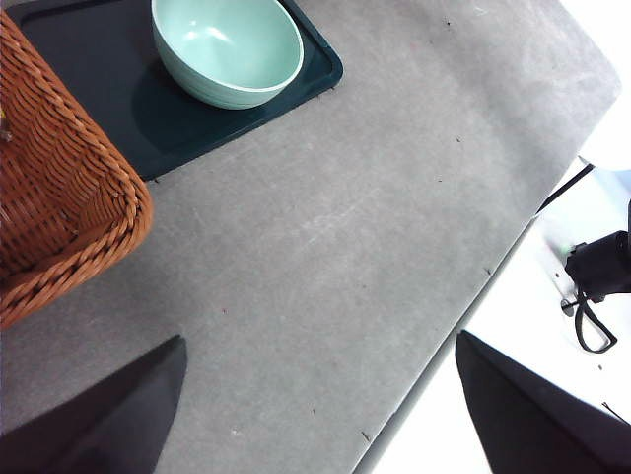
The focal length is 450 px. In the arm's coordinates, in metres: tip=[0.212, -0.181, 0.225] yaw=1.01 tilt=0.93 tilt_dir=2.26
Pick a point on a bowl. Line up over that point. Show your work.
Bowl: at (233, 53)
Going straight down, the gripper lands at: (201, 427)
Offset right in the picture ≈ -0.014 m, after correcting for the viewing angle (in raw pixels, the point is right of the landing spot)
Offset up in the picture ≈ 0.314 m
Picture right, in the arm's axes = (cos(yaw), sin(yaw)) = (cos(1.01), sin(1.01)) = (0.532, 0.847)
Picture up, in the arm's axes = (-sin(yaw), cos(yaw)) = (-0.847, 0.532)
Move = offset right · picture right + offset up · picture up = -0.014 · (0.532, 0.847) + 0.314 · (-0.847, 0.532) = (-0.273, 0.155) m
New position = tip + move = (0.212, -0.181) + (-0.273, 0.155) = (-0.061, -0.026) m
Length of the move = √((-0.273)² + 0.155²) = 0.314 m
Lined up already (within 0.02 m)? 0.314 ≥ 0.02, so no
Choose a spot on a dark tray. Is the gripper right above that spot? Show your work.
Dark tray: at (95, 41)
Going straight down, the gripper lands at: (201, 427)
Offset right in the picture ≈ -0.121 m
Offset up in the picture ≈ 0.276 m
Picture right, in the arm's axes = (cos(yaw), sin(yaw)) = (cos(1.01), sin(1.01)) = (0.532, 0.847)
Picture up, in the arm's axes = (-sin(yaw), cos(yaw)) = (-0.847, 0.532)
Move = offset right · picture right + offset up · picture up = -0.121 · (0.532, 0.847) + 0.276 · (-0.847, 0.532) = (-0.298, 0.044) m
New position = tip + move = (0.212, -0.181) + (-0.298, 0.044) = (-0.086, -0.137) m
Length of the move = √((-0.298)² + 0.044²) = 0.301 m
Lined up (within 0.02 m)? 0.301 ≥ 0.02, so no
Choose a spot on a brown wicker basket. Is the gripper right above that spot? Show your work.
Brown wicker basket: at (77, 209)
Going straight down, the gripper lands at: (201, 427)
Offset right in the picture ≈ -0.098 m
Offset up in the picture ≈ 0.122 m
Picture right, in the arm's axes = (cos(yaw), sin(yaw)) = (cos(1.01), sin(1.01)) = (0.532, 0.847)
Picture up, in the arm's axes = (-sin(yaw), cos(yaw)) = (-0.847, 0.532)
Move = offset right · picture right + offset up · picture up = -0.098 · (0.532, 0.847) + 0.122 · (-0.847, 0.532) = (-0.155, -0.018) m
New position = tip + move = (0.212, -0.181) + (-0.155, -0.018) = (0.057, -0.199) m
Length of the move = √((-0.155)² + (-0.018)²) = 0.156 m
Lined up (within 0.02 m)? 0.156 ≥ 0.02, so no
